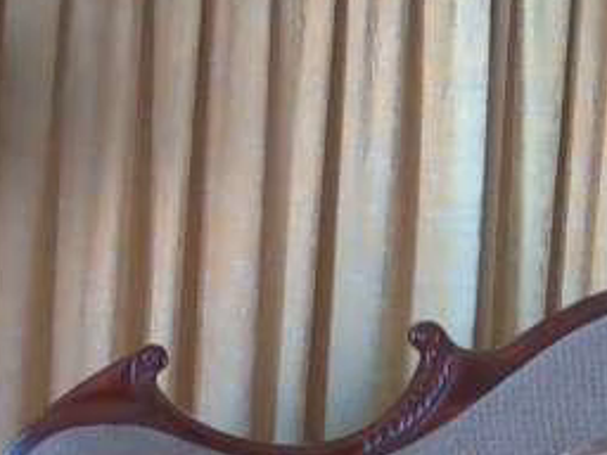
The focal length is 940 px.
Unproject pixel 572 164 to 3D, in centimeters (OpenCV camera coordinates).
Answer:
(69.3, -16.0, 262.5)

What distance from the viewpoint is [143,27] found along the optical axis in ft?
7.987

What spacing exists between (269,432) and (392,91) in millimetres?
932

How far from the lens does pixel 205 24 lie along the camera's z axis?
2.460 m

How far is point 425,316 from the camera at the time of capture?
2.474m

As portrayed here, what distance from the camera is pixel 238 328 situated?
7.897 ft

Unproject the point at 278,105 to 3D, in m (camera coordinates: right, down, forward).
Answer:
(-0.071, -0.315, 2.473)

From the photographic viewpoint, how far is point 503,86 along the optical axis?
2583 mm

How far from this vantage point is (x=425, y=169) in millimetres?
2512

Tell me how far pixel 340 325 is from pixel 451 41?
2.568 feet

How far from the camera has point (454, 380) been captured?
196.5 centimetres

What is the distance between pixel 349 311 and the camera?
246.3 cm

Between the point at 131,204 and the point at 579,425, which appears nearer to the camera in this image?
the point at 579,425

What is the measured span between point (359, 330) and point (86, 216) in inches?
30.06

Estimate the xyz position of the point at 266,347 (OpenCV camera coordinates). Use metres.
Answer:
(-0.098, 0.312, 2.438)

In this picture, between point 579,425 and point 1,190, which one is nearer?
point 579,425

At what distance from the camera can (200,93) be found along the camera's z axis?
8.029 feet

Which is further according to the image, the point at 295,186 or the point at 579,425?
the point at 295,186

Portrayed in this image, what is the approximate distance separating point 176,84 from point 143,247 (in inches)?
17.00

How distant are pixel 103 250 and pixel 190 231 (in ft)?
0.769

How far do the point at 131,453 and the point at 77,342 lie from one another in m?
0.691
